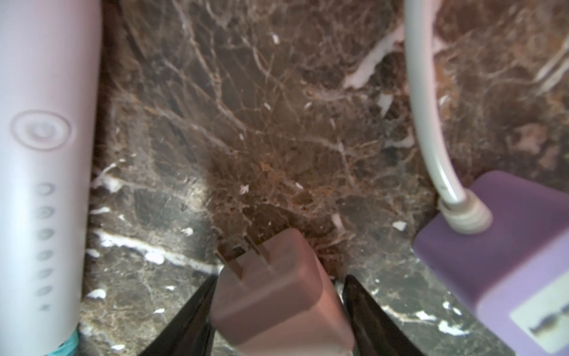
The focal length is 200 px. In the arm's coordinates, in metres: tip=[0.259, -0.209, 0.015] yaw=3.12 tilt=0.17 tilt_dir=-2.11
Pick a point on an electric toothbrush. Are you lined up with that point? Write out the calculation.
Electric toothbrush: at (50, 31)
Spot straight below the gripper: (279, 285)
Offset right in the image ≈ -0.057 m
Offset up in the image ≈ 0.093 m
Image right, in the arm's axes = (cos(yaw), sin(yaw)) = (cos(3.12), sin(3.12)) = (-1.000, 0.022)
Image up, in the arm's axes = (-sin(yaw), cos(yaw)) = (-0.022, -1.000)
Move = offset right × image right + offset up × image up = -0.057 × (-1.000, 0.022) + 0.093 × (-0.022, -1.000) = (0.055, -0.094) m
New position = tip + move = (0.259, -0.209) + (0.055, -0.094) = (0.314, -0.303) m
Length of the move = √(0.055² + (-0.094)²) = 0.109 m
Lined up (within 0.02 m)? 0.109 ≥ 0.02, so no
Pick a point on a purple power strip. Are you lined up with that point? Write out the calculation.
Purple power strip: at (502, 268)
Spot straight below the gripper: (279, 285)
Offset right in the image ≈ 0.069 m
Offset up in the image ≈ 0.031 m
Image right, in the arm's axes = (cos(yaw), sin(yaw)) = (cos(3.12), sin(3.12)) = (-1.000, 0.022)
Image up, in the arm's axes = (-sin(yaw), cos(yaw)) = (-0.022, -1.000)
Move = offset right × image right + offset up × image up = 0.069 × (-1.000, 0.022) + 0.031 × (-0.022, -1.000) = (-0.070, -0.029) m
New position = tip + move = (0.259, -0.209) + (-0.070, -0.029) = (0.189, -0.238) m
Length of the move = √((-0.070)² + (-0.029)²) = 0.076 m
Lined up (within 0.02 m)? 0.076 ≥ 0.02, so no
